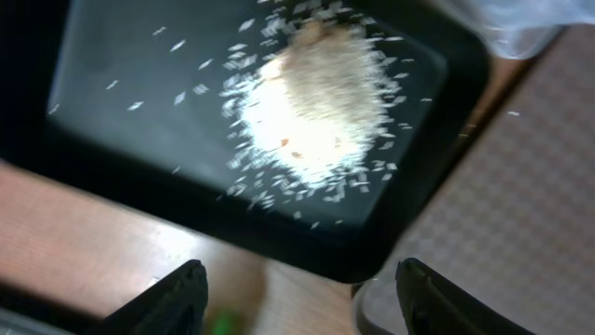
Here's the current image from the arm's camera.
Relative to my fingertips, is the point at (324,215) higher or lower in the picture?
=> higher
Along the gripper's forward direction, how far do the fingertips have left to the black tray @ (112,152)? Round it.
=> 5 inches
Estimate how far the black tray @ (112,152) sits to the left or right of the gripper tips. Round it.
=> 5 inches to the left
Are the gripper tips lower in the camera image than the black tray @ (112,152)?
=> yes
